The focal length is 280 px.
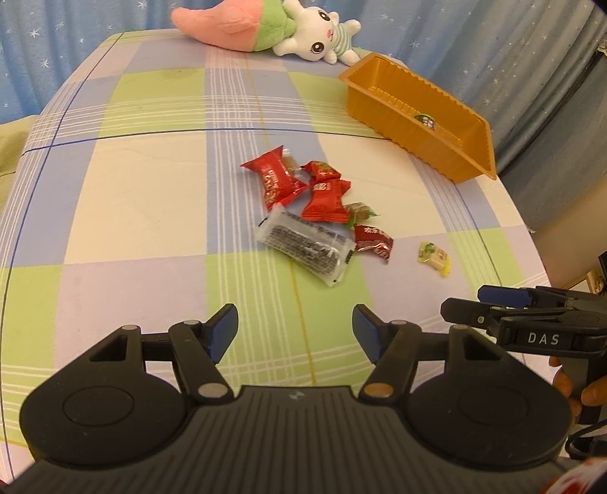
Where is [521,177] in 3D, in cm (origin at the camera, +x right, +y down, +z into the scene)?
(109.3, -30.8, 102.6)

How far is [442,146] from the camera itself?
351 mm

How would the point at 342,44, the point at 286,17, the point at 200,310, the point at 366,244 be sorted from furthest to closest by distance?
the point at 342,44 → the point at 286,17 → the point at 366,244 → the point at 200,310

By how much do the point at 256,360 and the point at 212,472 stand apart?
0.608 ft

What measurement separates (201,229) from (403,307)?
8.40 inches

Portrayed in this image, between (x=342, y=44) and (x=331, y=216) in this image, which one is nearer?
(x=331, y=216)

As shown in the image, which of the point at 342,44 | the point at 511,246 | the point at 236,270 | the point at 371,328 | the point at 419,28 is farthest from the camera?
the point at 419,28

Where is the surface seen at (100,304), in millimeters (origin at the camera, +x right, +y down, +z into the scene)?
(-169, 55, 199)

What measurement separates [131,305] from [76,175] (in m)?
0.18

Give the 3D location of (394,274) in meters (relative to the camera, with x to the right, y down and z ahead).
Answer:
(0.104, 0.035, 0.285)

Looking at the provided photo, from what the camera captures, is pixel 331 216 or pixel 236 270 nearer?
pixel 236 270

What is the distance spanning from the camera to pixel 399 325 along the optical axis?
9.8cm

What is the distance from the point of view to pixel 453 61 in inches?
29.15

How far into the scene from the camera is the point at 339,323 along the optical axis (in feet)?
0.80

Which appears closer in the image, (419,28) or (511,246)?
(511,246)

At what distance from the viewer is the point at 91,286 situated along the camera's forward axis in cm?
20.3

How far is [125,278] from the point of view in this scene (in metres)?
0.22

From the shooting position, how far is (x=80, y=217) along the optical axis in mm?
229

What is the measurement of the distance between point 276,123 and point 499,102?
1211 millimetres

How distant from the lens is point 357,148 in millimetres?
378

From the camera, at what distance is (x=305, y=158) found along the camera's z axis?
0.34 meters

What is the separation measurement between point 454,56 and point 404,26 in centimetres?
27.4

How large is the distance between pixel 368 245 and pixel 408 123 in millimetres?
204
